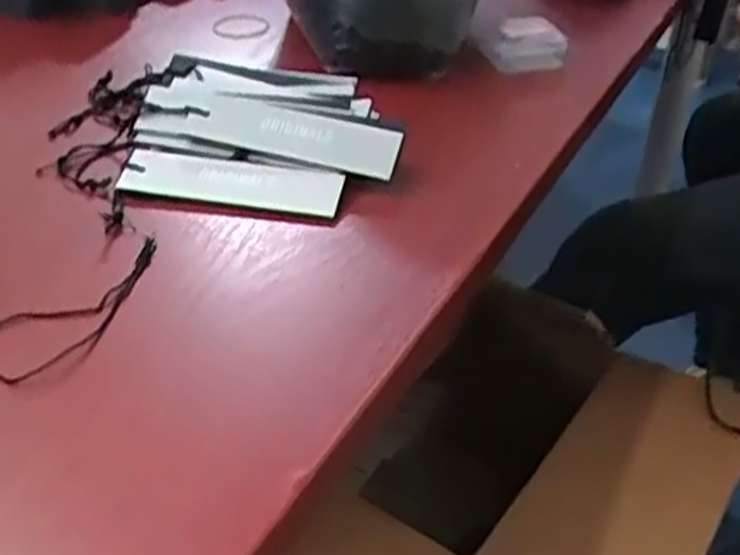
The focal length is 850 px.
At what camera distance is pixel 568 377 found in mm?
1112

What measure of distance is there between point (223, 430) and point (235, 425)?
0.034 ft

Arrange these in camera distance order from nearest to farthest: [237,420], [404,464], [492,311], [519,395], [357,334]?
1. [357,334]
2. [237,420]
3. [492,311]
4. [519,395]
5. [404,464]

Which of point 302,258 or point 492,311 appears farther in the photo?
point 492,311

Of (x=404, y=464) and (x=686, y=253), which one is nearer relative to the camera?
(x=686, y=253)

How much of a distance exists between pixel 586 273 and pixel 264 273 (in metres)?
0.738

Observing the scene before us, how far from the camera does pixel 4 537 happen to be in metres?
0.629

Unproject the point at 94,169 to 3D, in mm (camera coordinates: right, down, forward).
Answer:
(-171, -67, 530)

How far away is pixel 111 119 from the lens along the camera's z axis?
1.902ft

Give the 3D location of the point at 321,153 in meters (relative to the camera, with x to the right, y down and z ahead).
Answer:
(-0.029, -0.073, 0.506)

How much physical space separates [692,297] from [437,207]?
0.469 m

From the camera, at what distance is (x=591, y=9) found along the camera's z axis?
85.0cm

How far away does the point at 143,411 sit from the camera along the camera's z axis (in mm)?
607

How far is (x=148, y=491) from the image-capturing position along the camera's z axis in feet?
2.104

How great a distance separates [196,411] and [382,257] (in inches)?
8.15

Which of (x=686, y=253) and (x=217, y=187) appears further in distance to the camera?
(x=686, y=253)

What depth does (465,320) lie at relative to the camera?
105.7 cm

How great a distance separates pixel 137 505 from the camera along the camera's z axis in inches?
25.40

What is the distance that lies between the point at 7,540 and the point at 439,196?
519mm

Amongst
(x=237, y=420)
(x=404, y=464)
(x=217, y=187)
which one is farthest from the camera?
(x=404, y=464)

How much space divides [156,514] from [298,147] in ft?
1.049

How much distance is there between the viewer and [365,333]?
0.539 metres

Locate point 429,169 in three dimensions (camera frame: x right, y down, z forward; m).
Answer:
(0.061, -0.111, 0.877)
